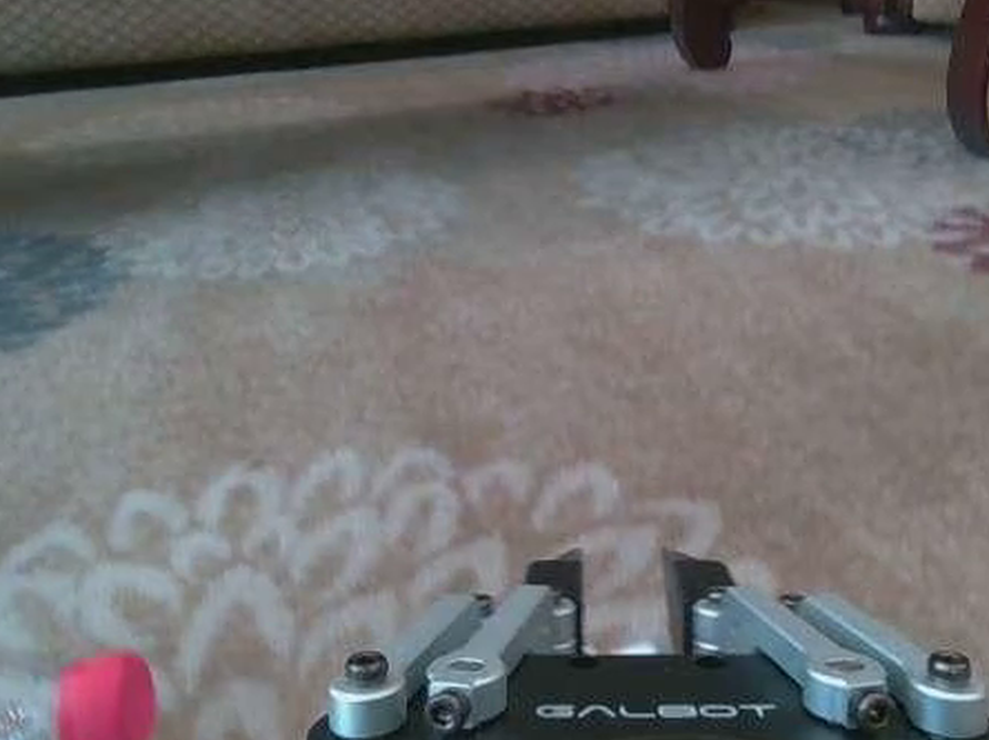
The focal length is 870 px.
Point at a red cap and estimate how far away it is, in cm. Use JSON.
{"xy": [107, 705], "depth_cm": 25.7}
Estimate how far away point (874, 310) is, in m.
0.58
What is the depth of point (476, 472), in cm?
43.3
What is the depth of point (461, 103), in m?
1.30
